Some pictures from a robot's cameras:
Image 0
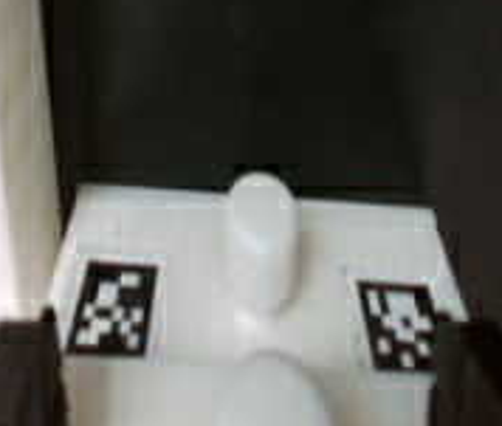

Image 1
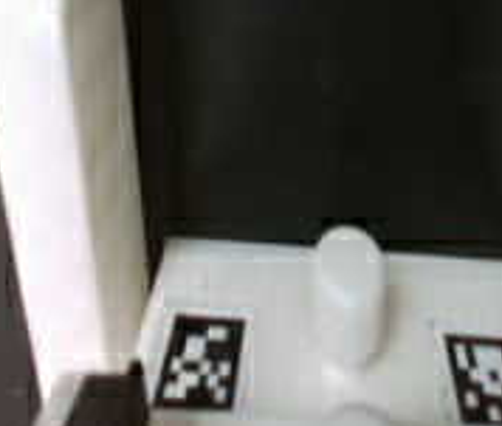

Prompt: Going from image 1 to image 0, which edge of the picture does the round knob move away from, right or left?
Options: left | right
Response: right

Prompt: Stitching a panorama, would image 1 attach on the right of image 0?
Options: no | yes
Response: no

